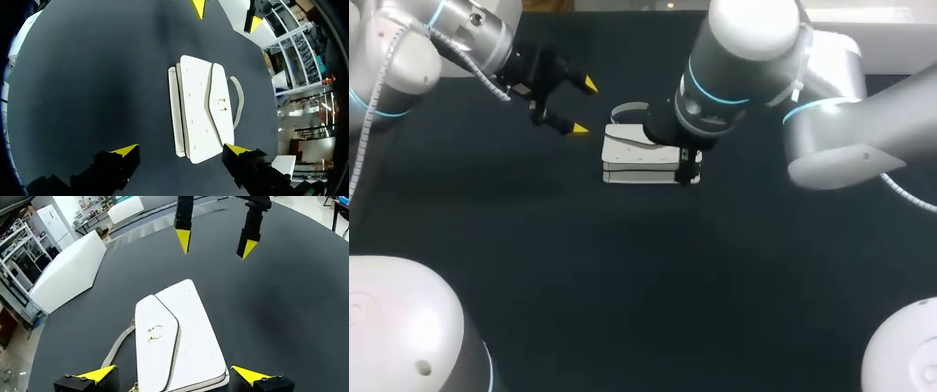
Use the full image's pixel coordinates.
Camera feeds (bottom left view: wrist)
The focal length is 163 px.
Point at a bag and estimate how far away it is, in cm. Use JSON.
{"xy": [178, 341], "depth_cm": 24.5}
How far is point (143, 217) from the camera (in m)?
1.071
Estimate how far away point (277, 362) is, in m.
0.217
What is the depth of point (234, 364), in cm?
24.7
